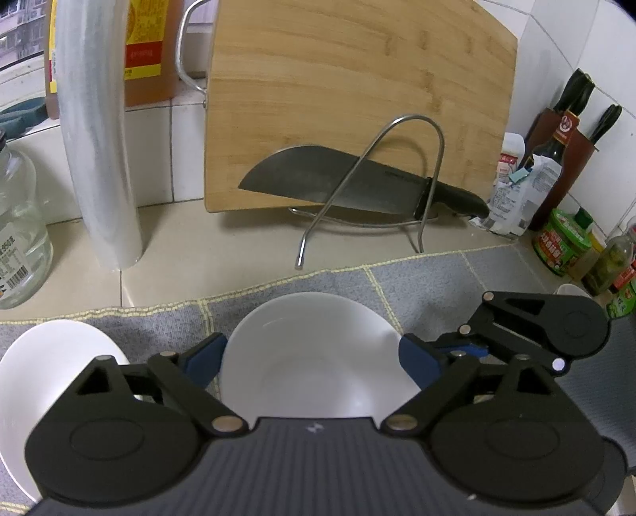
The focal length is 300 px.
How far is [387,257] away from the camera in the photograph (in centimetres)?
30.2

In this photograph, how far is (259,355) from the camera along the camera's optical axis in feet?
0.517

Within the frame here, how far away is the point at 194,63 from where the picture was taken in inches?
8.99

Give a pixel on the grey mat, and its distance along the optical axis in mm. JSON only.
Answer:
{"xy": [417, 286], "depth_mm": 282}

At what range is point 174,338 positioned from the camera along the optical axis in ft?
0.614

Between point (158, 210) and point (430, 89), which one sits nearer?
point (430, 89)

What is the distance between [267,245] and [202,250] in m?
0.060

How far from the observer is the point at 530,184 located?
0.349 m

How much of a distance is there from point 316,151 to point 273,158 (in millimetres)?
32

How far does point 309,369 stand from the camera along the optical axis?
0.178 m

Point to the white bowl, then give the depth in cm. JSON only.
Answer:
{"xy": [310, 357], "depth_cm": 18.0}

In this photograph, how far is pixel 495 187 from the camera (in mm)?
362

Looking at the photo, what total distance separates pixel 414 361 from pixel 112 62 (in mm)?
226

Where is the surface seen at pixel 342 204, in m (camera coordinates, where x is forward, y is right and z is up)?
(0.247, 0.024, 0.052)

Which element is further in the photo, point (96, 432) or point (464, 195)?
point (464, 195)

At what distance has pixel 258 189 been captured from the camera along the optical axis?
20.8 centimetres

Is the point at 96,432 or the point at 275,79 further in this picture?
the point at 275,79

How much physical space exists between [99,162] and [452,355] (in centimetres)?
22.2

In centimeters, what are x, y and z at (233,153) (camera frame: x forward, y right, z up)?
(18.7, -5.6, 7.7)
